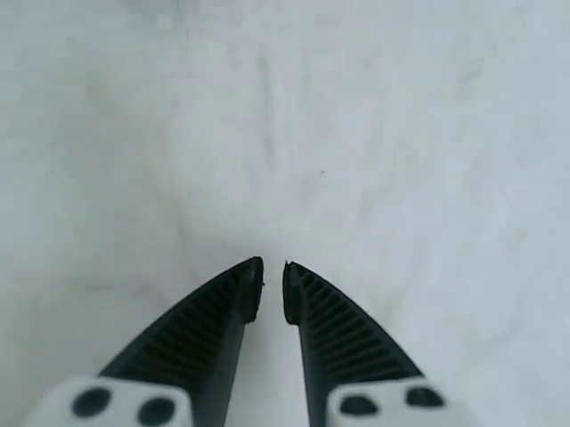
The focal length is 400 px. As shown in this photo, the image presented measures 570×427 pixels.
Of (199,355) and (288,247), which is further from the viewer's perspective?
(288,247)

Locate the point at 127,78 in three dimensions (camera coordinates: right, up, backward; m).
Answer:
(-0.079, 0.066, -0.195)

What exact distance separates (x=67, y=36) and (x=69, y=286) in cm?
12.7

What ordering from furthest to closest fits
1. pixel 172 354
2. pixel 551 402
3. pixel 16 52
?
pixel 16 52
pixel 551 402
pixel 172 354

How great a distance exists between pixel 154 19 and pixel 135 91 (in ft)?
0.138

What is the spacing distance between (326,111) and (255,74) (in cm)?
4.0

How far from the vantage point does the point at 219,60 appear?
0.644 feet

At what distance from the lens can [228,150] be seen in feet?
0.601

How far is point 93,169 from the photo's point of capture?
18.2cm

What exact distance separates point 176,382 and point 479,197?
0.442 feet

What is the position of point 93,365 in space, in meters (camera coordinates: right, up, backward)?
(-0.080, -0.061, -0.163)

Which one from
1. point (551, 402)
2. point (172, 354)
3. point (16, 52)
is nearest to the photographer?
point (172, 354)

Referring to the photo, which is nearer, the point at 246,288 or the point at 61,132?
the point at 246,288

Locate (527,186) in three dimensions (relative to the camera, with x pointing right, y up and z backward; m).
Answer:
(0.096, 0.011, -0.165)

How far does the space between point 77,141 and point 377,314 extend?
0.505 feet

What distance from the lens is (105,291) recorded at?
0.550ft

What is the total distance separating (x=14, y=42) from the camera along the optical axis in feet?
0.663

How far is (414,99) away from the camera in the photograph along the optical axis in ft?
0.598

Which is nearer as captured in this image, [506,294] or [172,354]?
[172,354]

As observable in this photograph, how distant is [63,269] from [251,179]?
3.46 inches

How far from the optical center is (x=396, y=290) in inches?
6.17

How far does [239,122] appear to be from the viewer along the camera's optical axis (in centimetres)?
18.7

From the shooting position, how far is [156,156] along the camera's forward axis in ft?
0.601
